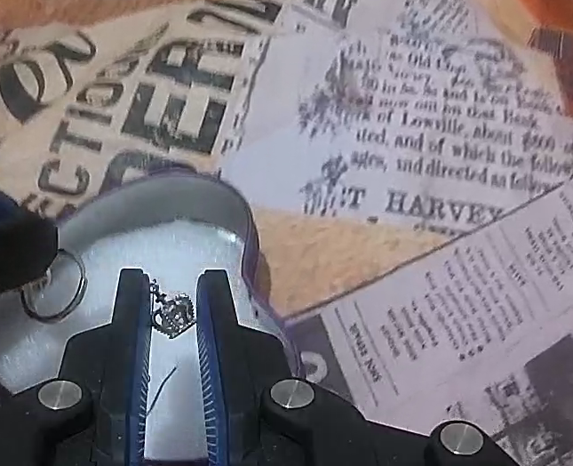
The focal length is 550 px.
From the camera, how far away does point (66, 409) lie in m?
0.076

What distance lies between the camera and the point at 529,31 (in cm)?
40.6

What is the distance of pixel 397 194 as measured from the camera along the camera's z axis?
0.692ft

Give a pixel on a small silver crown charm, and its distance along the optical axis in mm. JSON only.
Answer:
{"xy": [174, 313], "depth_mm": 163}

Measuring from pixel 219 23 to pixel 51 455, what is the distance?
23.5 centimetres

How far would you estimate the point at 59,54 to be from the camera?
29.1cm

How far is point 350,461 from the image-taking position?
0.242 feet

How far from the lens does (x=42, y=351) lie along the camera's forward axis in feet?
0.484

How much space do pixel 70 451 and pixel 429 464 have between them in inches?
2.11

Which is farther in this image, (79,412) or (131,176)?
(131,176)

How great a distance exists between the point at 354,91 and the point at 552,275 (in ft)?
0.383

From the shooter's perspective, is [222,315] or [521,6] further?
[521,6]

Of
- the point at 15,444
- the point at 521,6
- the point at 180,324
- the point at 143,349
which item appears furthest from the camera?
the point at 521,6

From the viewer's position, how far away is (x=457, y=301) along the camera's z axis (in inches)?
7.25

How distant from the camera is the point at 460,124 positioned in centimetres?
22.4

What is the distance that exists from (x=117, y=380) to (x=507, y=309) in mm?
141

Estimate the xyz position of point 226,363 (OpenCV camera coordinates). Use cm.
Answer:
(-1.0, 2.3, 9.7)

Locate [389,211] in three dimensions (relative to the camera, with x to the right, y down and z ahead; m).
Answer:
(0.039, -0.007, 0.207)
